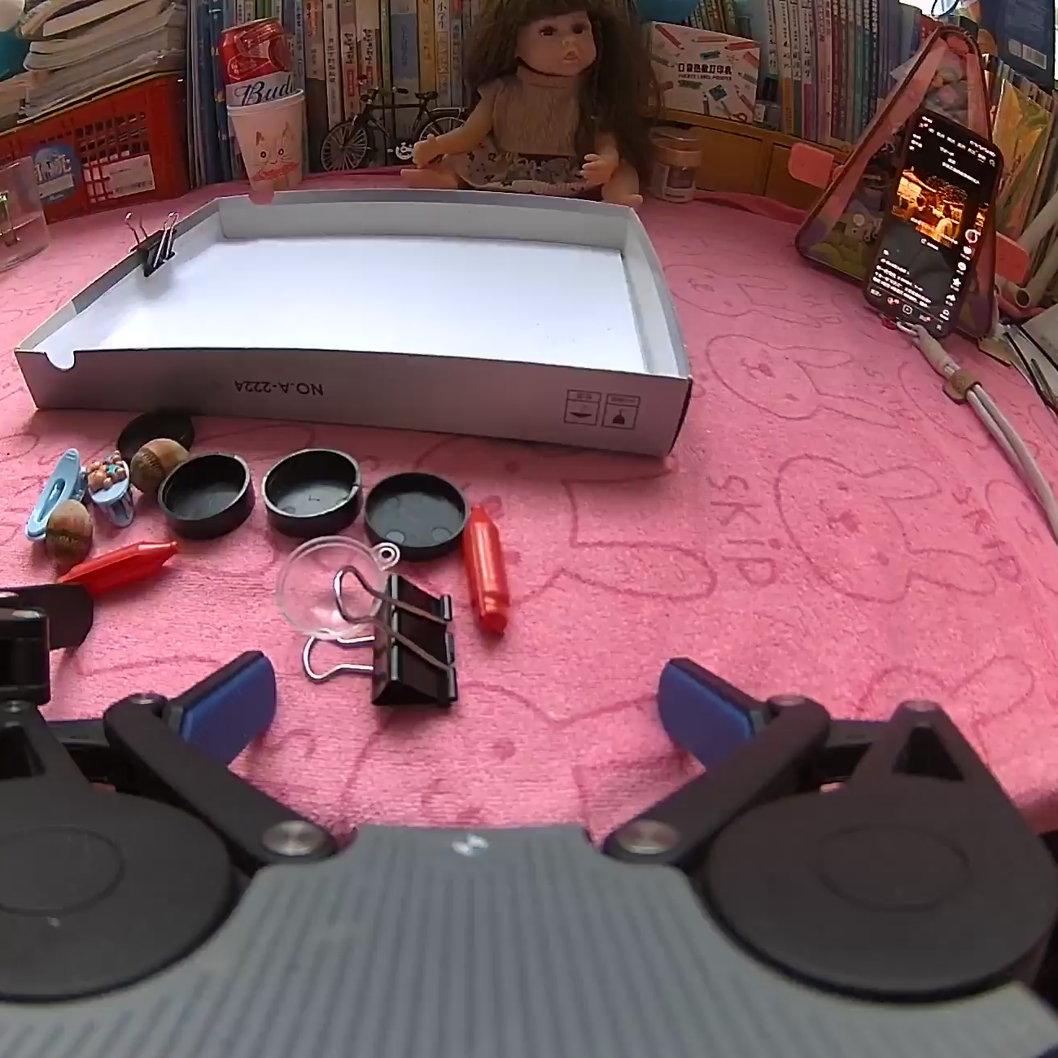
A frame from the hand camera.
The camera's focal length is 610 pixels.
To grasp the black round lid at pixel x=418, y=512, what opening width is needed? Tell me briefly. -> About 3.4 cm.
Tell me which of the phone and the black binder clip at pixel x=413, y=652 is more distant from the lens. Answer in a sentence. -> The phone is more distant.
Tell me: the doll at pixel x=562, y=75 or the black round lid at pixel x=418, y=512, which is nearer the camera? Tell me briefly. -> Closer: the black round lid
